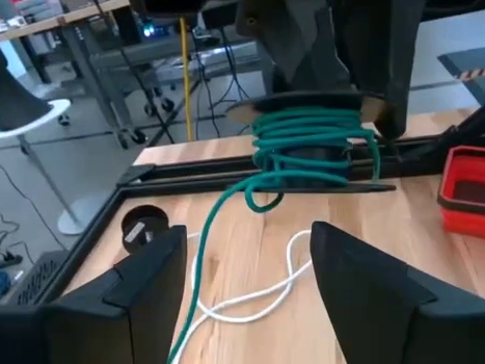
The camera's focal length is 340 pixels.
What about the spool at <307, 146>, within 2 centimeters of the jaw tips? no
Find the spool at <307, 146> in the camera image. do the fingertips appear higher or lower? lower
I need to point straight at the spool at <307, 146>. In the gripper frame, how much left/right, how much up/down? 2.0 centimeters right / 2.6 centimeters up
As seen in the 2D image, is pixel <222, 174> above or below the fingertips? above
